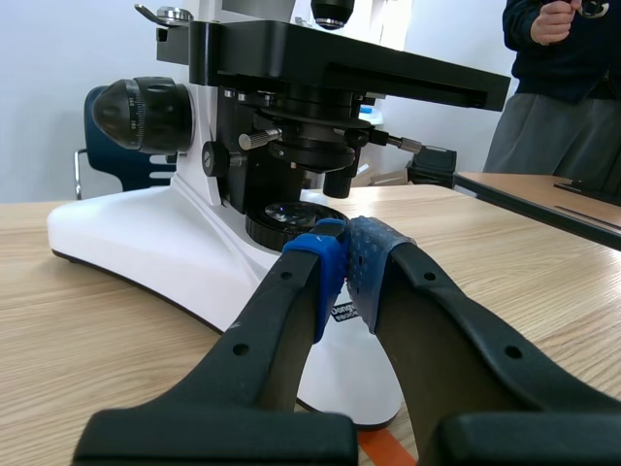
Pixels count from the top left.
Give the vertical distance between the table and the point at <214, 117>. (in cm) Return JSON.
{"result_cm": 13.0}
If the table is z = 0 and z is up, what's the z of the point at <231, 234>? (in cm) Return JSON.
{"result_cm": 7.1}
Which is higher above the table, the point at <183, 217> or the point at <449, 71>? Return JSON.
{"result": "point at <449, 71>"}
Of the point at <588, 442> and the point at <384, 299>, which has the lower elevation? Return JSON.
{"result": "point at <384, 299>"}
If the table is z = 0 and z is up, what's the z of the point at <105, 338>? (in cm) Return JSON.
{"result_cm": 0.0}
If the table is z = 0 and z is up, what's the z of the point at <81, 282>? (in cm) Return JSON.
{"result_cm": 0.0}
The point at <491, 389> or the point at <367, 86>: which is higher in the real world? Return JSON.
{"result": "point at <367, 86>"}
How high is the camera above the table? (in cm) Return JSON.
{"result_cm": 16.4}
